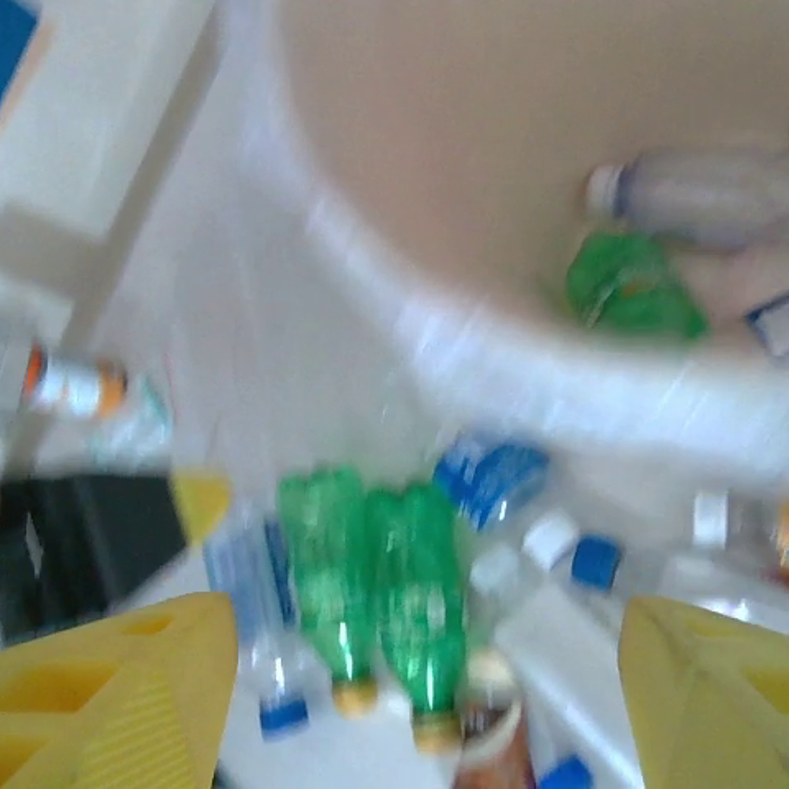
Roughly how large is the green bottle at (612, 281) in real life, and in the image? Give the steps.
Actual size ≈ 6.9 cm
Endpoints: (565, 278), (687, 287)
Apparent size = √((687 − 565)² + (287 − 278)²) = 122 px
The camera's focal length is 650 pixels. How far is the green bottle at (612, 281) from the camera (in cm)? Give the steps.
Distance from the camera = focal length × actual size / apparent size = 650 × 6.9 / 122 = 36.8 cm
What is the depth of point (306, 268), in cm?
55.0
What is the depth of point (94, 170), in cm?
66.3
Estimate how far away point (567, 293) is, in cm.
39.9
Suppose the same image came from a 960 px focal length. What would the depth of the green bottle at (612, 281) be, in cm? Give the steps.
Distance from the camera = focal length × actual size / apparent size = 960 × 6.9 / 122 = 54.3 cm
